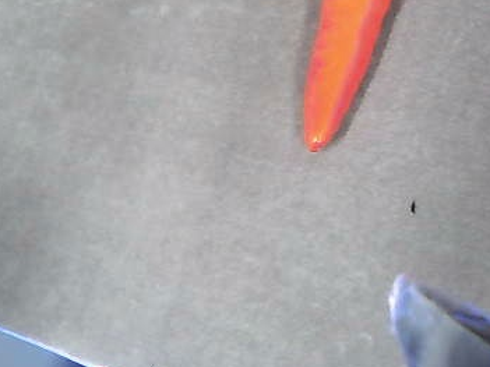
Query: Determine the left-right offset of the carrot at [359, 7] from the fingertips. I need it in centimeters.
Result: right by 9.2
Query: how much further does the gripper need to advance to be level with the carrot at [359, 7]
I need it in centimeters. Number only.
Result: 21.6
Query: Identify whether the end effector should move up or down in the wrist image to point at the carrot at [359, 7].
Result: up
